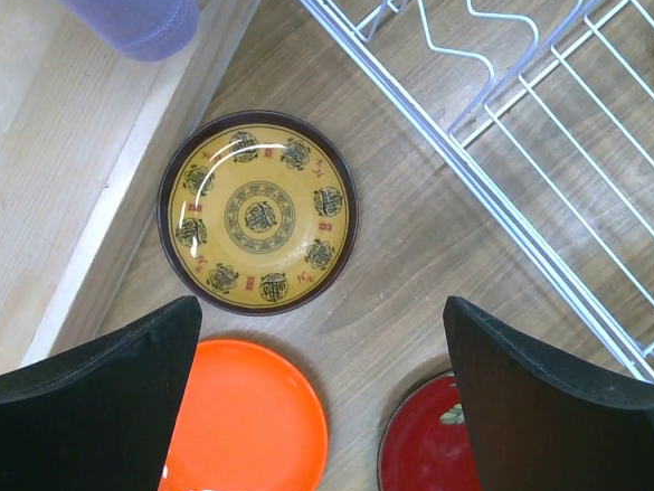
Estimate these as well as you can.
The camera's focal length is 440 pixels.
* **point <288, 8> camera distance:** 34 centimetres
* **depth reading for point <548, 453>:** 7 centimetres
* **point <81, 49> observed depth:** 35 centimetres
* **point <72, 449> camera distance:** 8 centimetres
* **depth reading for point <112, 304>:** 36 centimetres
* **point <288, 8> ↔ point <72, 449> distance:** 34 centimetres
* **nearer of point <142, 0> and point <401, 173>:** point <142, 0>
